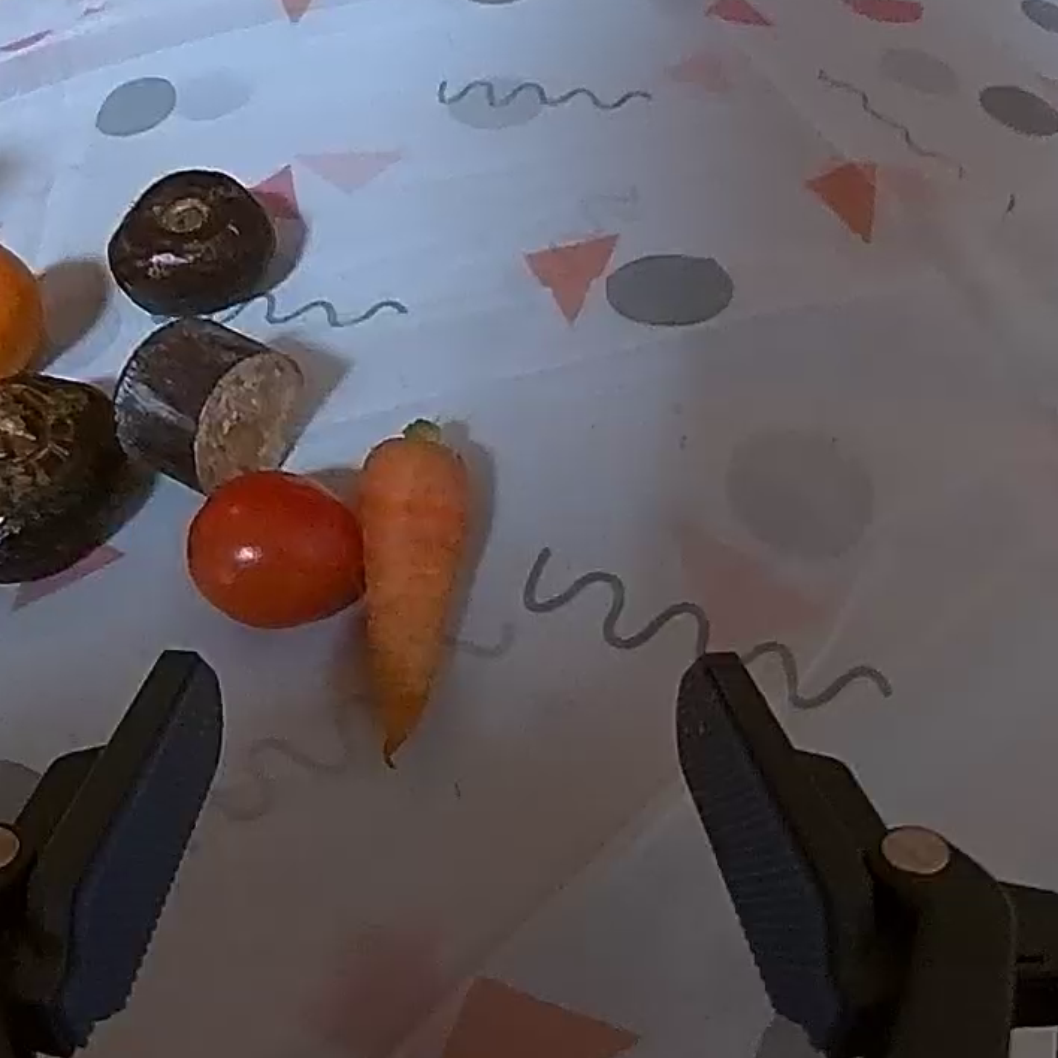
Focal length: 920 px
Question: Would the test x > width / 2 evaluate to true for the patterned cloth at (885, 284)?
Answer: yes

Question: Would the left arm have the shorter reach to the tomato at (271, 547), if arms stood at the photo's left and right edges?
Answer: yes

